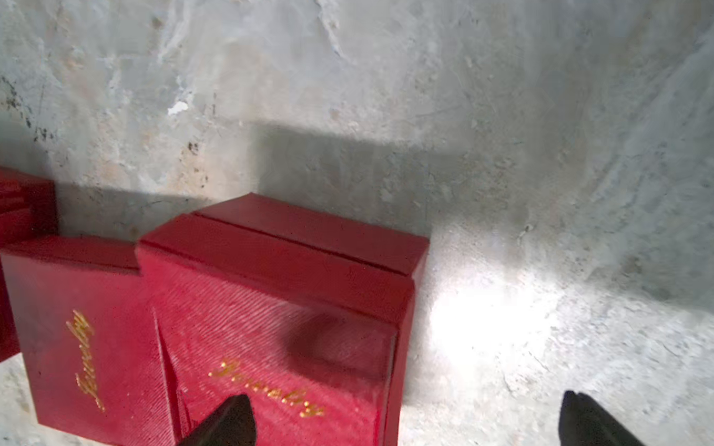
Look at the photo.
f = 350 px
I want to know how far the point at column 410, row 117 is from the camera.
0.129m

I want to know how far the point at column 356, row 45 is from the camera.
0.130m

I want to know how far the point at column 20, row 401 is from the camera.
0.270m

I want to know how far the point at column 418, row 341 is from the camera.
0.149m

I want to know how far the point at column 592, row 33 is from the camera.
0.102m

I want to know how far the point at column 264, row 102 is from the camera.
0.149m

